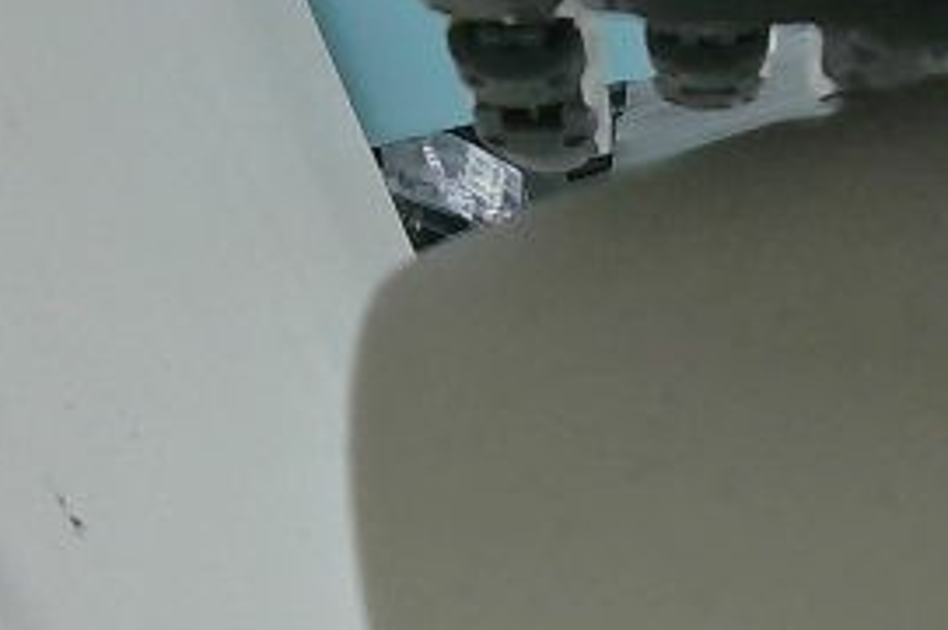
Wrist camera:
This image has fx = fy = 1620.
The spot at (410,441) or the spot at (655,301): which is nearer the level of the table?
The spot at (410,441) is lower.
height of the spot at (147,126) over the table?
It's 0.0 centimeters up.
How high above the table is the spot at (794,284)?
It's 17.9 centimeters up.
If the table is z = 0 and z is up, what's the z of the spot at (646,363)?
Its height is 16.7 centimeters.
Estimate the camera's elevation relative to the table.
It's 18.7 centimeters up.
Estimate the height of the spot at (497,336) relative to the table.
Its height is 15.5 centimeters.
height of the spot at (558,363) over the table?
Its height is 16.0 centimeters.
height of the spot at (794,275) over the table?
It's 17.9 centimeters up.
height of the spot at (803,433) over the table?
Its height is 17.7 centimeters.
